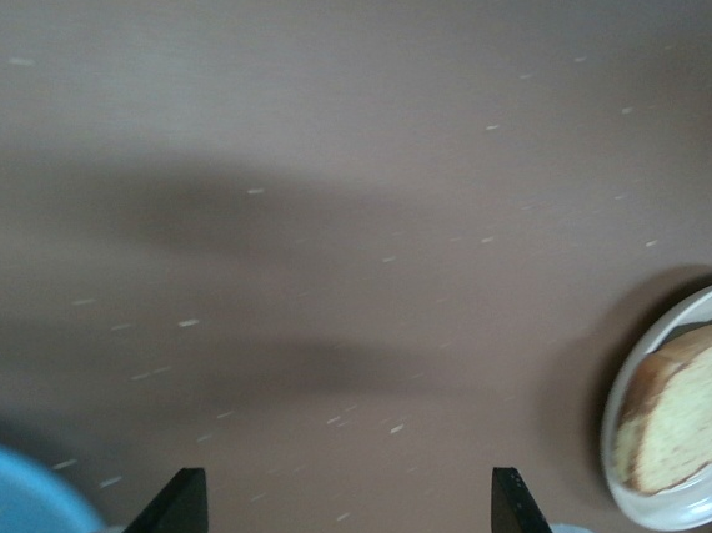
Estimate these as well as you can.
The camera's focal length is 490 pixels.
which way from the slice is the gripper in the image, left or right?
left
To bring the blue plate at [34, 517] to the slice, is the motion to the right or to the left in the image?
right
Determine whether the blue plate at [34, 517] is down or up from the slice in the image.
down
